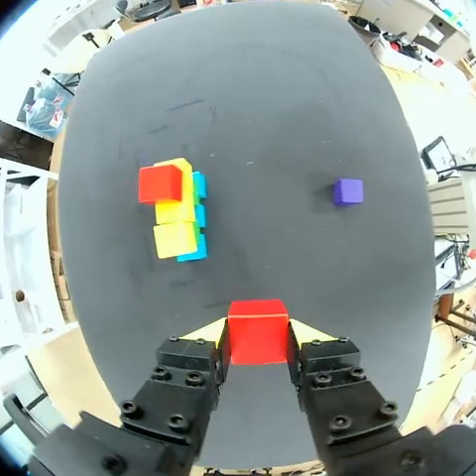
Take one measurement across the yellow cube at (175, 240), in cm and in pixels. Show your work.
Physical span ≈ 2.9 cm
Edge pixels: (173, 223), (178, 255)
Span in the image = √((178 − 173)² + (255 − 223)²) = 32 px
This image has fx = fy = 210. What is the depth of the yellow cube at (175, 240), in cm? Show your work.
Depth = focal length × physical span / span in the image = 210 × 2.9 / 32 = 19.0 cm
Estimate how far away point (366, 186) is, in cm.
26.5
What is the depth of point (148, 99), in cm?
26.1
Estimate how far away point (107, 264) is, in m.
0.27
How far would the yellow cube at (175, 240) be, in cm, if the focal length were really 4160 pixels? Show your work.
Depth = focal length × physical span / span in the image = 4160 × 2.9 / 32 = 377.0 cm
